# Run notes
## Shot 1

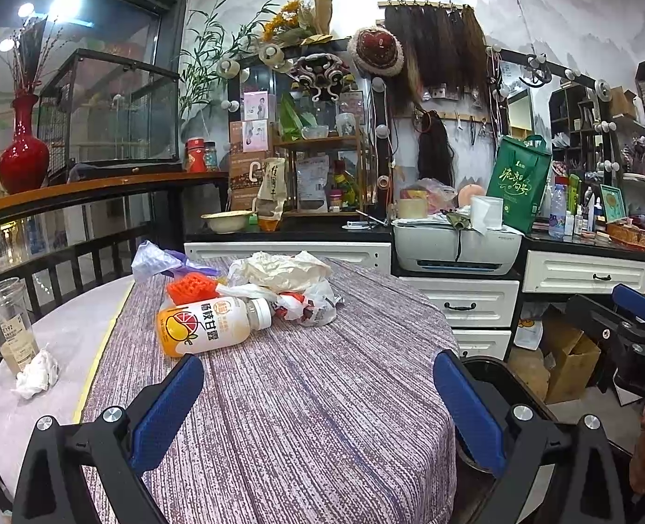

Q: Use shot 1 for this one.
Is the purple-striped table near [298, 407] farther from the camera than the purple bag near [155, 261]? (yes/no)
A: no
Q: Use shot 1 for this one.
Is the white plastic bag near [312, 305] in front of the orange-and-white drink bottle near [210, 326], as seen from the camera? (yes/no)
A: no
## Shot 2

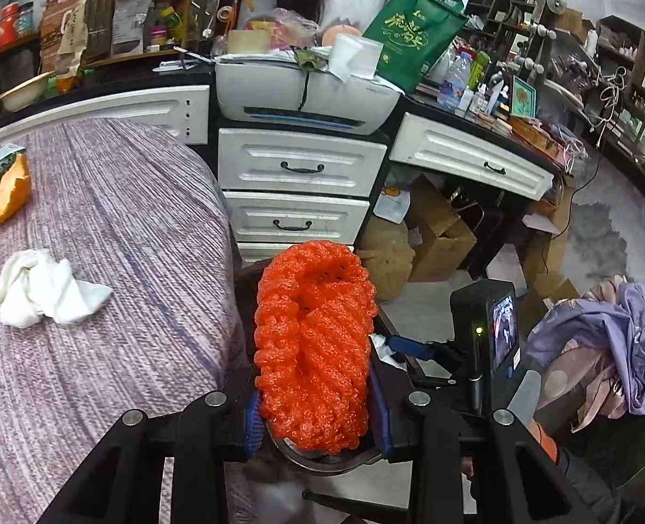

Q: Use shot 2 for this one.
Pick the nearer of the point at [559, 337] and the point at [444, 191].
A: the point at [559, 337]
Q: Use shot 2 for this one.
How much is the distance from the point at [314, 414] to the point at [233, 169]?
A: 68.8 centimeters
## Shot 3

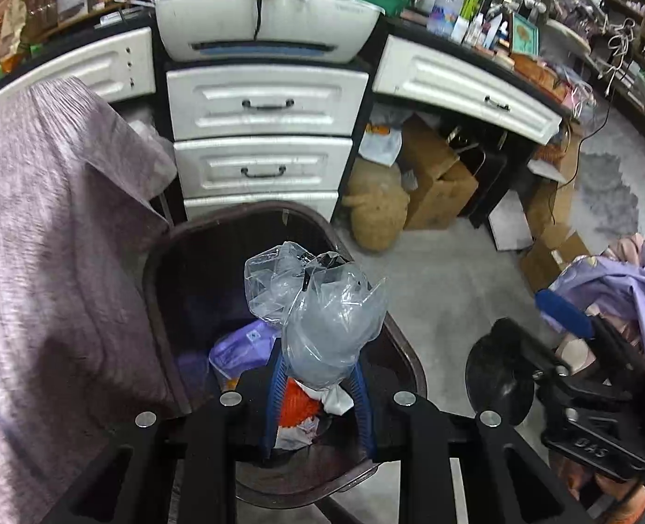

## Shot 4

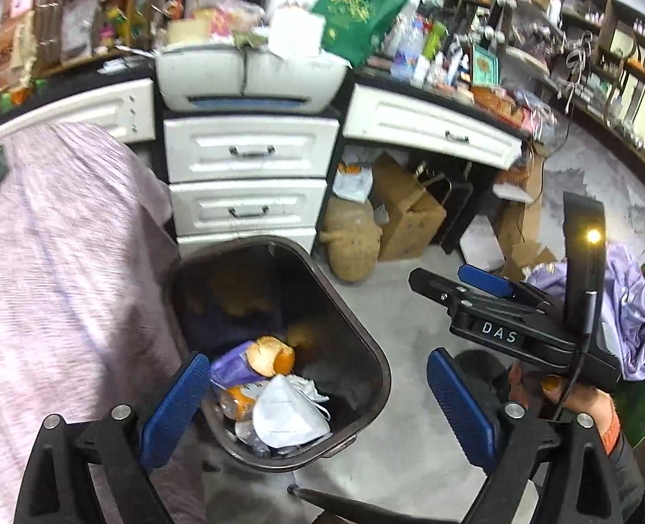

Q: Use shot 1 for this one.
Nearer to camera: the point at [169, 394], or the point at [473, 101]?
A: the point at [169, 394]
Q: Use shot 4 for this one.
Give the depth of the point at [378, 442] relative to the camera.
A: 70.2 centimeters
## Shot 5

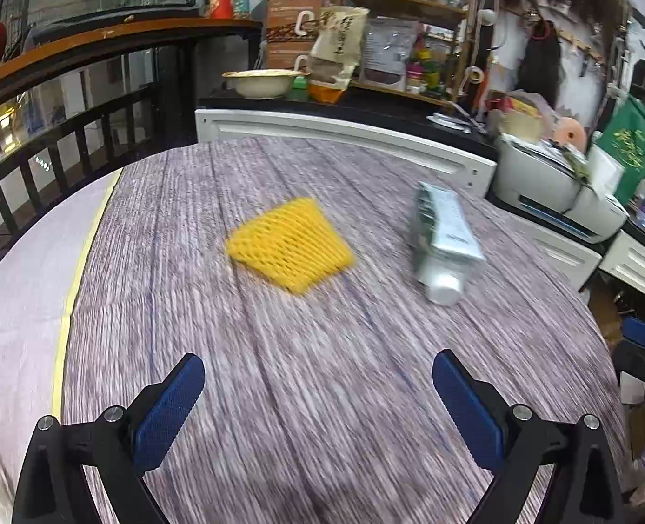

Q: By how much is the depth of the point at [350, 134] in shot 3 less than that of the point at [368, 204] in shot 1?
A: 50.7 centimeters
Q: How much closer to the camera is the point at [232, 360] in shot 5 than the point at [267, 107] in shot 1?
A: 98.0 centimeters
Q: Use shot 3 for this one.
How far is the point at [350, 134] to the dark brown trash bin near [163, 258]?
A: 55.5 centimeters
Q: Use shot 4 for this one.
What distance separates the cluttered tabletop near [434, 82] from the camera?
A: 77.9 centimeters
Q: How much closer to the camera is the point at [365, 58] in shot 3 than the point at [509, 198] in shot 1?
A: 29.7 centimeters
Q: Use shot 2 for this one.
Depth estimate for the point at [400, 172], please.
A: 112.1 centimeters
